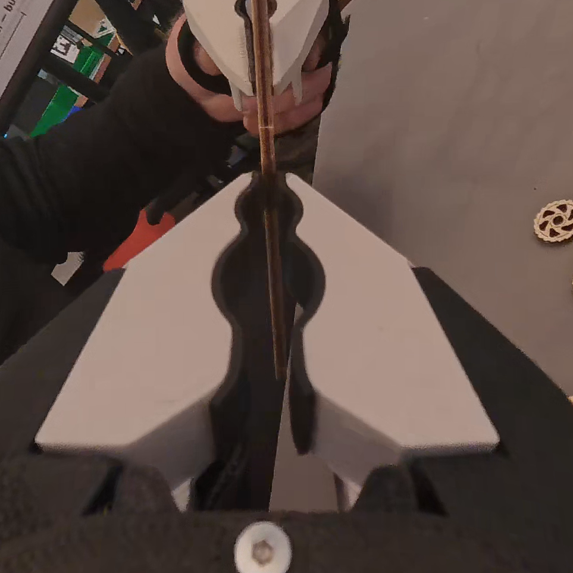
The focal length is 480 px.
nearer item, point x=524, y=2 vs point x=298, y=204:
Point x=298, y=204
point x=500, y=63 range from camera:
11 inches
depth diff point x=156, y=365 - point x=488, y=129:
-8 inches
